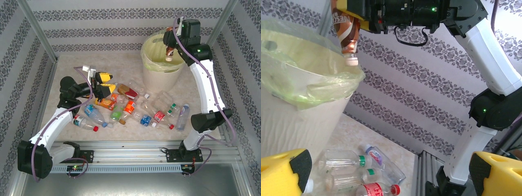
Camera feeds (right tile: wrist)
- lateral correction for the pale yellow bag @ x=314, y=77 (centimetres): 14 left
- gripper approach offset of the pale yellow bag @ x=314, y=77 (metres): 0.21
